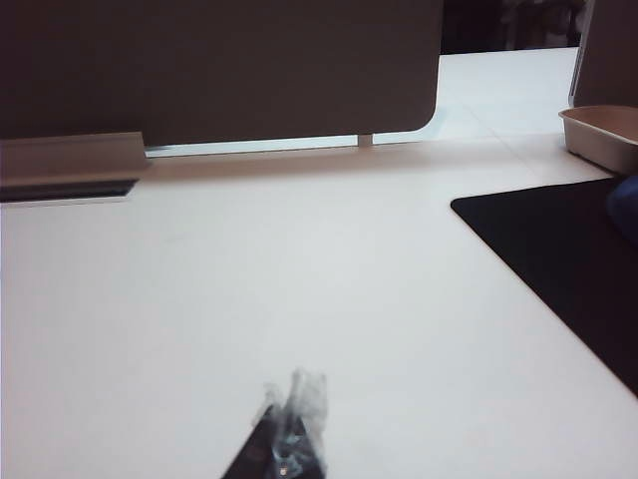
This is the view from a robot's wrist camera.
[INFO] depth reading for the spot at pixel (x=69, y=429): 27.7 centimeters
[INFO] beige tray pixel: (x=604, y=135)
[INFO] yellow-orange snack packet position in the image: not in frame
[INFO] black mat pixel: (x=557, y=260)
